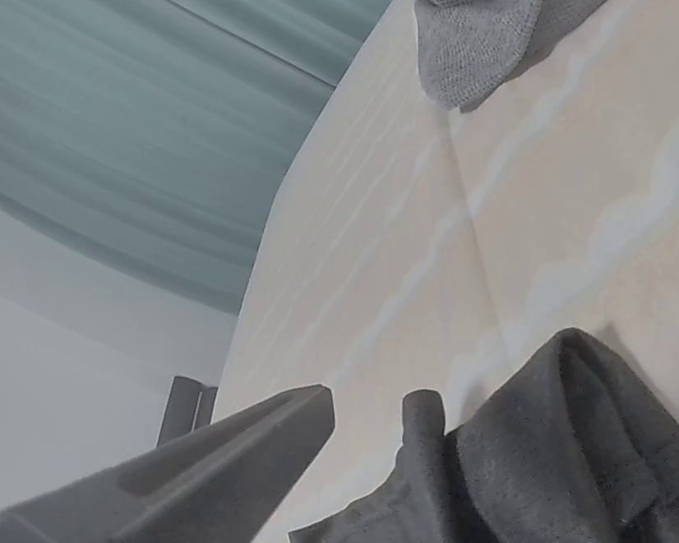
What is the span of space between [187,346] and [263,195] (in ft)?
3.722

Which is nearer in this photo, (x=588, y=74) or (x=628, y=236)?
(x=628, y=236)

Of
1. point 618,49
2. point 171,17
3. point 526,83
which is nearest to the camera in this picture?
point 618,49

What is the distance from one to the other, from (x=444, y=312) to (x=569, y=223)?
2.85 inches

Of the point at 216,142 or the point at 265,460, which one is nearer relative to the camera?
the point at 265,460

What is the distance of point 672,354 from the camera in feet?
0.252

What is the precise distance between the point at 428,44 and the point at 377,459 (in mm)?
230

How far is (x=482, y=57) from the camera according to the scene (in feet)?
0.628

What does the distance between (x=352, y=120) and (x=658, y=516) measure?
63.1 cm

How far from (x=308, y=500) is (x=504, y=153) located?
9.42 inches

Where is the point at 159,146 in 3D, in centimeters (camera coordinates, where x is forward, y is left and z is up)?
(195.2, 84.2, 51.8)

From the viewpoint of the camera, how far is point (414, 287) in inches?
8.58

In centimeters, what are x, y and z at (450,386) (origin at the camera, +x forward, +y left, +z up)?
(16.0, -4.0, -4.5)

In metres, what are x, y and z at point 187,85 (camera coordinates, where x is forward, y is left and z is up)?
(1.679, 0.652, 0.699)

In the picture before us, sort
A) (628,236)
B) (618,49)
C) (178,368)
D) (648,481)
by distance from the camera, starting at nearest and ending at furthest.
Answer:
(648,481) → (628,236) → (618,49) → (178,368)

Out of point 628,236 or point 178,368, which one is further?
point 178,368

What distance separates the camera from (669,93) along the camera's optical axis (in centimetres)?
9.1

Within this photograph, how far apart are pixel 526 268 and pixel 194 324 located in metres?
2.823

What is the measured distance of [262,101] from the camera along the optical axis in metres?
1.671

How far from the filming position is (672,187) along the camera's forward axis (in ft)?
0.281

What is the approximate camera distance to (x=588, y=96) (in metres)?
0.129

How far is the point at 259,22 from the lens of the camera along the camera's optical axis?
1429mm

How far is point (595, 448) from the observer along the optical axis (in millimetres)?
83
